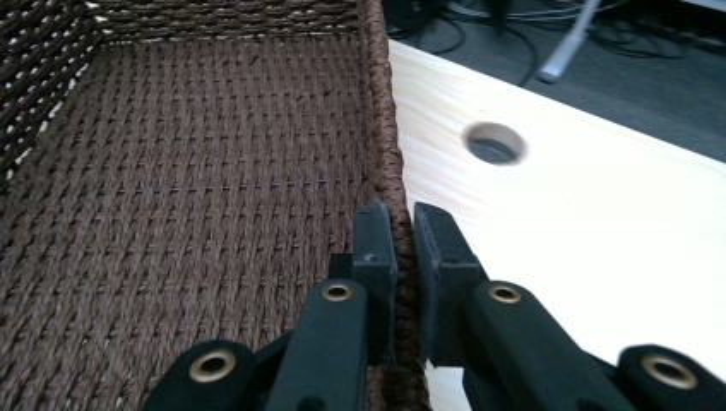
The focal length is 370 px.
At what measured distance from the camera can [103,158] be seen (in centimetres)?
25.9

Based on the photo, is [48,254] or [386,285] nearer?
[386,285]

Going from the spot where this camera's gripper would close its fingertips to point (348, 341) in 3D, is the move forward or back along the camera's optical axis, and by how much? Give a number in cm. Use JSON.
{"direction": "back", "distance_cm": 5.4}

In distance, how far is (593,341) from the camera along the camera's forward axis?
0.21 meters

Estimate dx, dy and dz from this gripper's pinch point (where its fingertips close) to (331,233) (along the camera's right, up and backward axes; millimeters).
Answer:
(-28, -11, -113)

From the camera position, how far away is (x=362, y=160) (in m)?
0.26

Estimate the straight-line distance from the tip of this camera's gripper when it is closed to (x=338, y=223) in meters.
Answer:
0.12

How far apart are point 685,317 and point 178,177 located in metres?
0.33

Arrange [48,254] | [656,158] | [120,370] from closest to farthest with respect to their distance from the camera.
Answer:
[120,370] → [48,254] → [656,158]

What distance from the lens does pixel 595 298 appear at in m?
0.23

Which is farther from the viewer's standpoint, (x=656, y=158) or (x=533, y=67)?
(x=533, y=67)

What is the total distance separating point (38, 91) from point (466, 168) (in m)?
0.32

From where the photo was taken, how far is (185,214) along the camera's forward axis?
23.5 cm

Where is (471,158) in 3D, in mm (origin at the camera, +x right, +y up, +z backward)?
(87, 37, -295)

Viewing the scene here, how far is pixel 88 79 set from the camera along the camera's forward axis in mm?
304

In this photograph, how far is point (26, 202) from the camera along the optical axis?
0.781ft

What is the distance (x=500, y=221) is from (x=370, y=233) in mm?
194

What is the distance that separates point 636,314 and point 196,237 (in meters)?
0.27

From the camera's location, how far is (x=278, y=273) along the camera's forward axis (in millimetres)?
211

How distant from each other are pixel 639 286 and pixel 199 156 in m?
0.30

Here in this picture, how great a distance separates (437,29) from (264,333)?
5.647 ft

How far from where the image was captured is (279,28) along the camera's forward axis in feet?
1.10

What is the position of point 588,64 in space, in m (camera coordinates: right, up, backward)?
(0.921, 0.575, -1.507)

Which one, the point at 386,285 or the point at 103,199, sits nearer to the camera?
the point at 386,285

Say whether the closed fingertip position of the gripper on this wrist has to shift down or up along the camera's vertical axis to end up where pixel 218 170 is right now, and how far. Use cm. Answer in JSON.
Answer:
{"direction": "up", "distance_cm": 3.0}

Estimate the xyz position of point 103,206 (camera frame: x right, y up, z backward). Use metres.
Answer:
(-0.167, -0.001, -0.239)

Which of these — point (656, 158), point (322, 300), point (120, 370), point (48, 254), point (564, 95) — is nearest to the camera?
point (322, 300)
